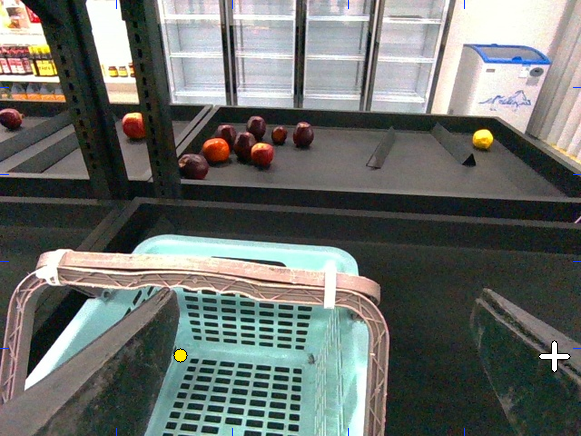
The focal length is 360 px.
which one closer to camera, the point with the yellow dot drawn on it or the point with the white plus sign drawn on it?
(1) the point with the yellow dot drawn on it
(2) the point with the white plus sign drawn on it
(2) the point with the white plus sign drawn on it
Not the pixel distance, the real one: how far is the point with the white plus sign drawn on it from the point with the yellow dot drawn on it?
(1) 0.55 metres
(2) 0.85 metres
(1) 0.55 metres
